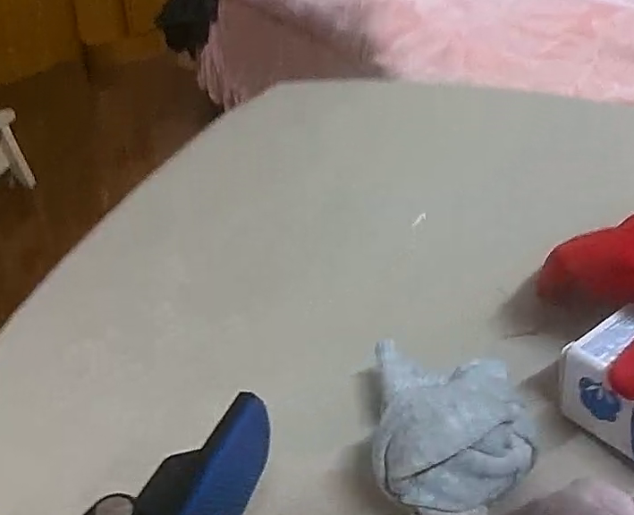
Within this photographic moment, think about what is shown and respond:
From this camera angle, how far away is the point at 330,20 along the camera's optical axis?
71.1 cm

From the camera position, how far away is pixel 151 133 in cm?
185.7

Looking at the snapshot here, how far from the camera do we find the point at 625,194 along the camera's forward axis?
28.4 cm

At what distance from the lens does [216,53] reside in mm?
1512

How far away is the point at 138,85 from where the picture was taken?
7.772 ft

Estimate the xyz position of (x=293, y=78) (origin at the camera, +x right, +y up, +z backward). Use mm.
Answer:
(-50, 314, -939)

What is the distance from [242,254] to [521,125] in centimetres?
22.2

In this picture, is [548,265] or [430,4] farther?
[430,4]

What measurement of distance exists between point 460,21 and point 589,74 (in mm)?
164

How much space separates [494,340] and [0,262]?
146.9cm

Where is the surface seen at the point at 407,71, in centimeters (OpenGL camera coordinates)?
(9.0, 19.8, -55.4)

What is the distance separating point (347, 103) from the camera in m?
0.440

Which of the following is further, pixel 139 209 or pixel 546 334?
pixel 139 209

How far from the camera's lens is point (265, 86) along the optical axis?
1.122m

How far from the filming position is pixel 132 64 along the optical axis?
105.28 inches

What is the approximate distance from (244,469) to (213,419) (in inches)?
4.32

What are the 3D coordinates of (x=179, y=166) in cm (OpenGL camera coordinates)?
(-10.3, 6.4, -38.9)

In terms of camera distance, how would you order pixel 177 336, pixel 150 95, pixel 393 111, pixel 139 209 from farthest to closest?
pixel 150 95 → pixel 393 111 → pixel 139 209 → pixel 177 336

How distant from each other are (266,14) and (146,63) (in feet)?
6.283

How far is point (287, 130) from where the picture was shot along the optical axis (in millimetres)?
410

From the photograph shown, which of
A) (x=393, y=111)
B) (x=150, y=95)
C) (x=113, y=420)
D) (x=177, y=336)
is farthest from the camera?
(x=150, y=95)

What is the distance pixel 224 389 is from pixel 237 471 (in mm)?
122

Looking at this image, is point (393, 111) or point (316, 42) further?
point (316, 42)
